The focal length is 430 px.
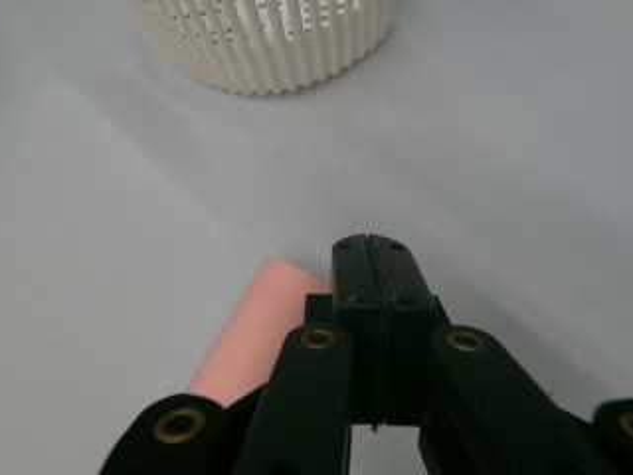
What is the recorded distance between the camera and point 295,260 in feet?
0.543

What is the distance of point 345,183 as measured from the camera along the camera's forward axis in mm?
178

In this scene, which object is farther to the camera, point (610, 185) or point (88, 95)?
point (88, 95)

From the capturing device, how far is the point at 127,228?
183 millimetres

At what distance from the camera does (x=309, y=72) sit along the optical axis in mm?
192

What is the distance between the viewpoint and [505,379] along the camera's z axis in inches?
2.37

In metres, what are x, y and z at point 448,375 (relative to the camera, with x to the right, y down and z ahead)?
(0.019, 0.020, 0.062)

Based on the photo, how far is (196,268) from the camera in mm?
170

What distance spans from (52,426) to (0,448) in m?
0.019

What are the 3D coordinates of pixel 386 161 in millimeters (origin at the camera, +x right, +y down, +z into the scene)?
(30, -32, 180)

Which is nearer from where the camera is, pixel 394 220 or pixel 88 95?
pixel 394 220

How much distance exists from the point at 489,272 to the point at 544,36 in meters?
0.125

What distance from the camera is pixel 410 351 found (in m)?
0.075

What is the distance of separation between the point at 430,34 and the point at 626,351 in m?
0.161

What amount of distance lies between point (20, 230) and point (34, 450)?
9.4cm

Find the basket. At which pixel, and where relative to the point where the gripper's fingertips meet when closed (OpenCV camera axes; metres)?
(266, 38), offset (-0.031, -0.089, 0.060)

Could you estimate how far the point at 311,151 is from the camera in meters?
0.187
